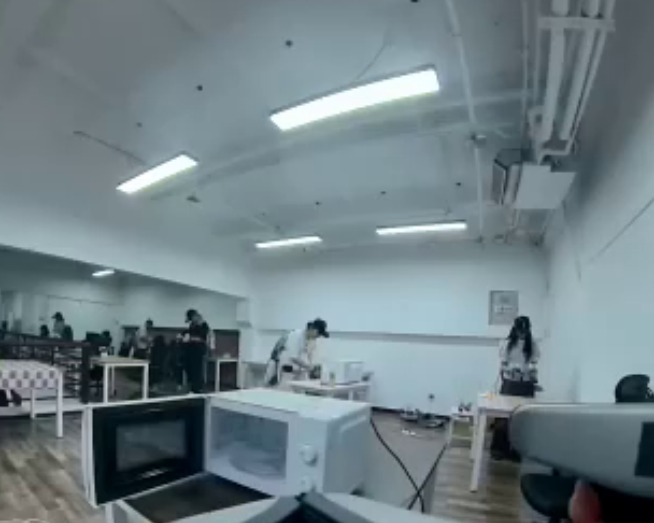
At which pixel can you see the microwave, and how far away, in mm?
(291, 437), 699 mm

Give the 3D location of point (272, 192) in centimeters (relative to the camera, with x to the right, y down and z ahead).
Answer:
(-81.8, -106.6, 500.0)

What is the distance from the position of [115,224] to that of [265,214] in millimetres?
2483

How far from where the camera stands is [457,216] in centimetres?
484.8

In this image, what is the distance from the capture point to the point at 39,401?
321.8 centimetres

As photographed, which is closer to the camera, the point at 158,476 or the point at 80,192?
the point at 158,476

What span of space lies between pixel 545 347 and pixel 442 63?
4.23 m

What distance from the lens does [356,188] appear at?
4761 mm

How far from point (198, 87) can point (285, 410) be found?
3429 millimetres

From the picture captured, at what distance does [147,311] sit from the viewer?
5704 mm

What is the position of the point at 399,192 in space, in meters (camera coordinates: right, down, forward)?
(1.030, -1.000, 4.765)

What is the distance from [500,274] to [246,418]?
5.23m

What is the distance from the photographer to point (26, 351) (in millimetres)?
3918

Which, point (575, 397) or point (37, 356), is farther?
point (37, 356)

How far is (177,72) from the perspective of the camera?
2.89m

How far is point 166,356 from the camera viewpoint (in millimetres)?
4899

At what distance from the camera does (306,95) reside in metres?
3.27

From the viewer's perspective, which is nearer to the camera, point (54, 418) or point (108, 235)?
point (54, 418)
